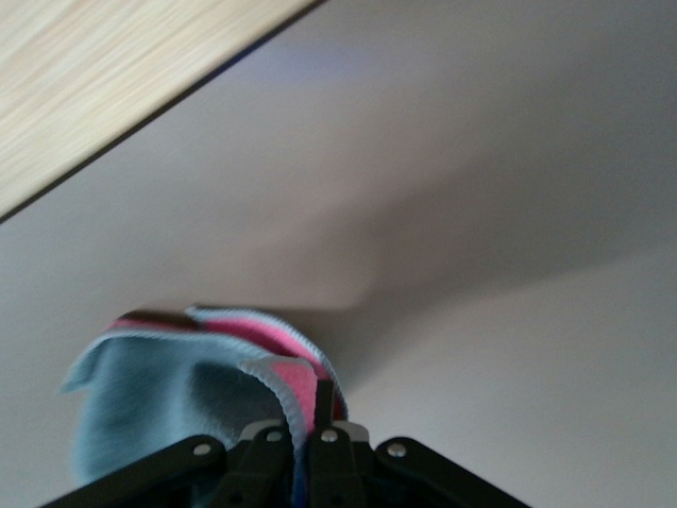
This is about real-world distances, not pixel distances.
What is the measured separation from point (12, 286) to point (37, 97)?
0.103 metres

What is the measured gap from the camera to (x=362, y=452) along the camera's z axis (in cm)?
11.5

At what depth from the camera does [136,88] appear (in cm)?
13.5

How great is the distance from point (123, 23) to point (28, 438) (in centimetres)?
25.8

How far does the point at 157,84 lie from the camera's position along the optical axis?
13.4cm

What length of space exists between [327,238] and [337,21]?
3.18 inches

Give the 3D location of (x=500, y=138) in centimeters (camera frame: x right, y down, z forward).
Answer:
(6.0, -4.3, 15.1)

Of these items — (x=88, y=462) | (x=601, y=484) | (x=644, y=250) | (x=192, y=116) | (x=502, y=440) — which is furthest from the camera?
(x=601, y=484)

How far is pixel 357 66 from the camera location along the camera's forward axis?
0.459ft

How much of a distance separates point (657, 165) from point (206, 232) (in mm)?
180

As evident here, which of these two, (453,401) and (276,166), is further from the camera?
(453,401)

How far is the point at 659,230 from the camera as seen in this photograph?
16.9 centimetres

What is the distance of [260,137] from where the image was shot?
0.153 meters

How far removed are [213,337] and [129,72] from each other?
116mm

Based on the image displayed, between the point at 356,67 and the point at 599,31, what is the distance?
80 mm

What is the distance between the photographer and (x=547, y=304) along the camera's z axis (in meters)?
0.190

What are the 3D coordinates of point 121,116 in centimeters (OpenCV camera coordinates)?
(-7.4, -4.7, 14.0)

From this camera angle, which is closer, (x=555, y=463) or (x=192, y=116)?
(x=192, y=116)

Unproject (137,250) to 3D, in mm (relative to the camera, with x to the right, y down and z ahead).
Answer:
(-88, -2, 180)

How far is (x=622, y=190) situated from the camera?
0.160 metres

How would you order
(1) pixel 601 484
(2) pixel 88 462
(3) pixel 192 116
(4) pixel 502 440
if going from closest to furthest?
(3) pixel 192 116 < (2) pixel 88 462 < (4) pixel 502 440 < (1) pixel 601 484

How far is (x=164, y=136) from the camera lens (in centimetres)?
15.4

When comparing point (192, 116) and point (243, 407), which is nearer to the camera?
point (192, 116)
